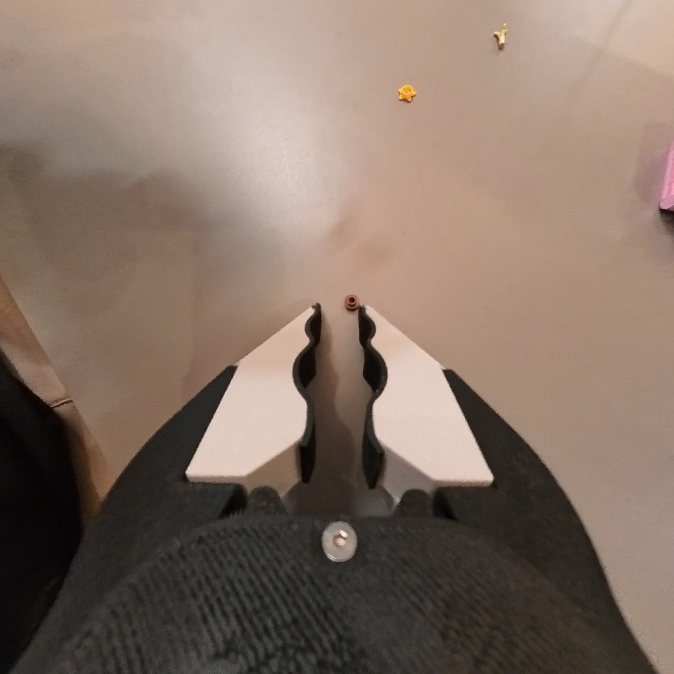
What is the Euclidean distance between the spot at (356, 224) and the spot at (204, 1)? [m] Best guess: 0.195 m.
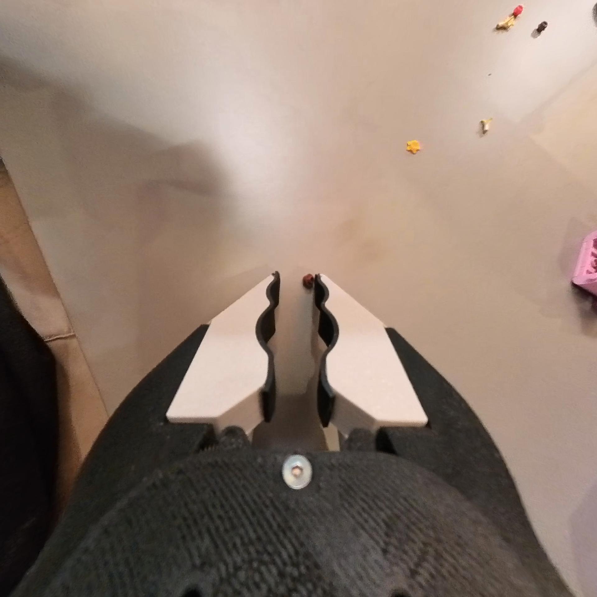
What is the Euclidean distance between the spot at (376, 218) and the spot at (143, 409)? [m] Best guess: 0.168 m.
